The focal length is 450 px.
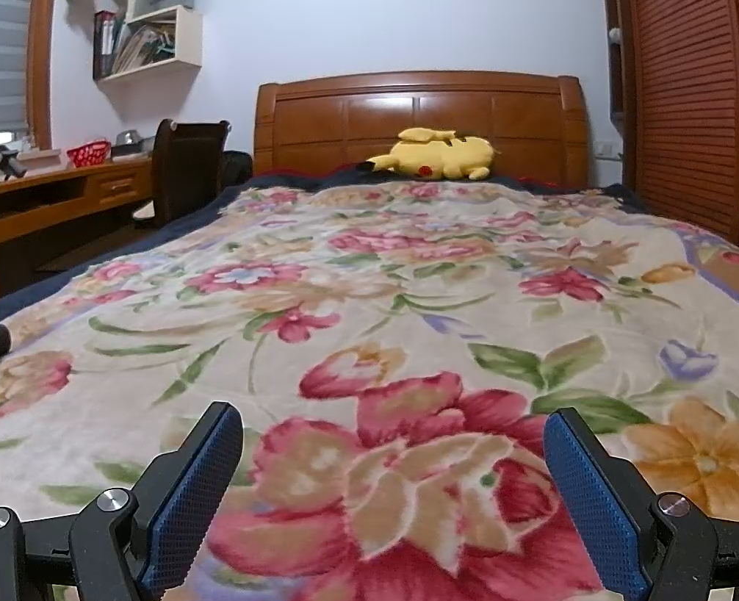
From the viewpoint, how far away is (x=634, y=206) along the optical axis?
130.0 centimetres

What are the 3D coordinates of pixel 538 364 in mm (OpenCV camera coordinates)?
(167, 64, 427)

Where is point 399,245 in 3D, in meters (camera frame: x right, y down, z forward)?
(0.063, -0.117, 0.967)

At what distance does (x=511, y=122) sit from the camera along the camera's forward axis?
176.0 centimetres

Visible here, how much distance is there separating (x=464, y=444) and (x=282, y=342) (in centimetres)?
26.5

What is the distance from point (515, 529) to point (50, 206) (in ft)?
5.45

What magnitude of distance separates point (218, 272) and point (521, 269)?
1.786ft

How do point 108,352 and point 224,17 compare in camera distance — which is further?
point 224,17

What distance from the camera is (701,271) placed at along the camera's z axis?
55.6 cm

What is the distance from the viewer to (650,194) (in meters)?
1.32

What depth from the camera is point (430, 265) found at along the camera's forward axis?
0.78m

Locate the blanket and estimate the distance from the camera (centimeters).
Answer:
[478,270], 73.4 centimeters

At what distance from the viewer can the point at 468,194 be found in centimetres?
151.3

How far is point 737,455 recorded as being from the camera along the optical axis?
244mm

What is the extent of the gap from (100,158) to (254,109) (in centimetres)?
77.9

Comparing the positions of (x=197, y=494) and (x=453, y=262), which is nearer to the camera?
(x=197, y=494)

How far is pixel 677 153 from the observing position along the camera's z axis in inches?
43.45

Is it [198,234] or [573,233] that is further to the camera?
[198,234]
